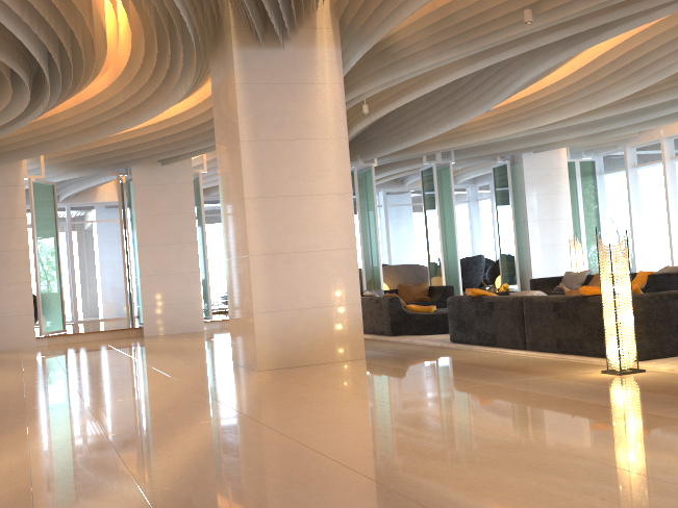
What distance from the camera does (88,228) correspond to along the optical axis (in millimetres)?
26227

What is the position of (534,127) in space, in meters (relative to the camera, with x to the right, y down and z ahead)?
(3.80, -2.46, 17.83)

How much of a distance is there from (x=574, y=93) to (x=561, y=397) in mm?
10603

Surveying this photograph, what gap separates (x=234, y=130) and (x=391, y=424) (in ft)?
17.1

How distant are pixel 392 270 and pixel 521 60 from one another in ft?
38.9

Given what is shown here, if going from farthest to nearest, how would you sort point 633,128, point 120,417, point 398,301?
point 633,128
point 398,301
point 120,417

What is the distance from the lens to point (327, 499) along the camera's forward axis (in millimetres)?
4048

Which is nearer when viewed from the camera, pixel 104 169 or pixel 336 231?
pixel 336 231

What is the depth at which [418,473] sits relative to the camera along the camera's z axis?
4.41m

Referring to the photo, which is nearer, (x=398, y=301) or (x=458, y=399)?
(x=458, y=399)

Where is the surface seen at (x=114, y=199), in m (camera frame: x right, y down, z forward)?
(-6.28, -1.53, 25.99)

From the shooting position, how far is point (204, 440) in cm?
583

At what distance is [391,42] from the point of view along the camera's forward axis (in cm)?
1174

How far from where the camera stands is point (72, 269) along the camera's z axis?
25.8m

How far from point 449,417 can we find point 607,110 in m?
12.4

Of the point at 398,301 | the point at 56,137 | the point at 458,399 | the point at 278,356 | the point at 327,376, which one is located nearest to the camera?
the point at 458,399

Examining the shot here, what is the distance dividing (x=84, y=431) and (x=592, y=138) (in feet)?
52.9

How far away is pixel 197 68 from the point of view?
37.9 feet

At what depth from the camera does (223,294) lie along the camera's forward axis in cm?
2740

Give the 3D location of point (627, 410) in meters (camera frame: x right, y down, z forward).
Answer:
(1.77, 0.96, 5.63)

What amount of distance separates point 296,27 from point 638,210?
14.5 m

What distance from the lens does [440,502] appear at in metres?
3.83

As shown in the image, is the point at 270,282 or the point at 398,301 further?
the point at 398,301
